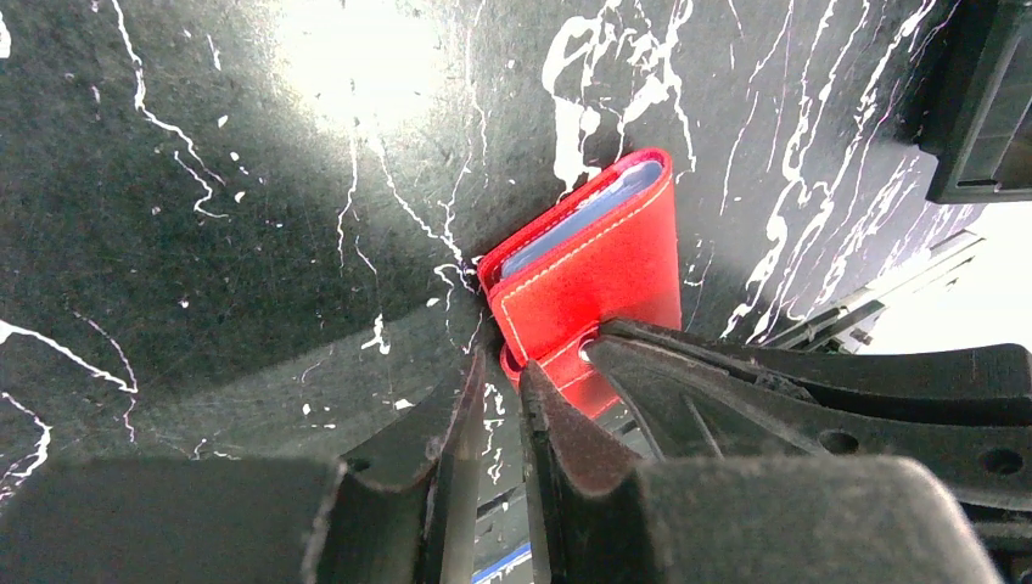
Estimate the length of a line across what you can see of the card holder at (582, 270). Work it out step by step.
Real size: about 7.5 cm
Edges: (501, 363), (676, 239)
Apparent size = sqrt((676 - 501)^2 + (363 - 239)^2) = 214 px
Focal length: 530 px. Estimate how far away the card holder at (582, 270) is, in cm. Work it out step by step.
Depth = focal length * real size / apparent size = 530 * 7.5 / 214 = 18.6 cm
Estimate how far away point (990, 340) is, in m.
0.564
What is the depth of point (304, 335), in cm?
14.6
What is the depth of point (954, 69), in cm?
26.6
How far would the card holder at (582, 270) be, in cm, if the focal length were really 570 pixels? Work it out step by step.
Depth = focal length * real size / apparent size = 570 * 7.5 / 214 = 20.0 cm
